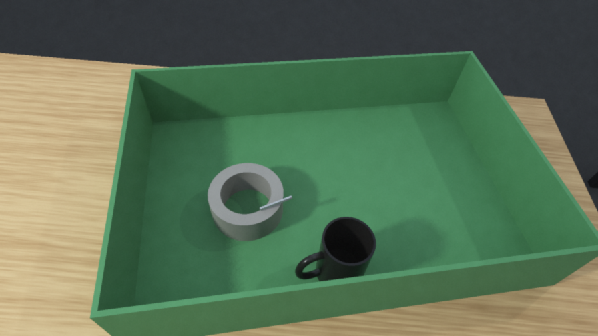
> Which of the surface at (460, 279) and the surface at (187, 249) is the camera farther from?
The surface at (187, 249).
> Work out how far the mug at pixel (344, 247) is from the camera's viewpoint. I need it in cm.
About 57.2 cm.
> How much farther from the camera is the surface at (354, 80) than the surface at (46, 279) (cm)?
About 18.1 cm.
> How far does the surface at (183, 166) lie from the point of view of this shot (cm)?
About 66.4 cm.
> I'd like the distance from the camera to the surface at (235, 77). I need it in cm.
About 67.1 cm.
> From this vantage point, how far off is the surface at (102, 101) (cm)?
About 75.5 cm.
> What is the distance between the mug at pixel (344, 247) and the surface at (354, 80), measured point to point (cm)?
About 31.7 cm.
